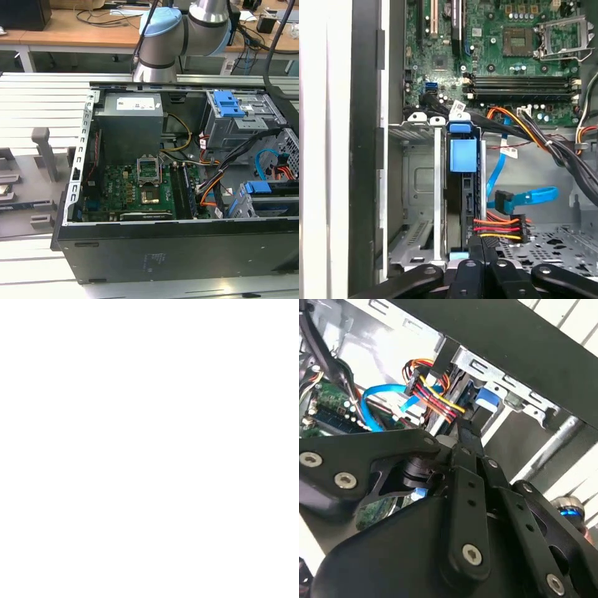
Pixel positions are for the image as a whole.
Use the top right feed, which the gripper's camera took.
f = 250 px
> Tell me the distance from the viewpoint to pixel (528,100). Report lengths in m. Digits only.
0.329
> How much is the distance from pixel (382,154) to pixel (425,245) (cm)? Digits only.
10.6
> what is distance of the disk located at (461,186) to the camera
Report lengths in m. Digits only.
0.203
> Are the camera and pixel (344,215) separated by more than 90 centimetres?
no
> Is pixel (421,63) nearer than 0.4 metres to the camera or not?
yes
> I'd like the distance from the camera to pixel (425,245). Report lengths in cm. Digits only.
24.0
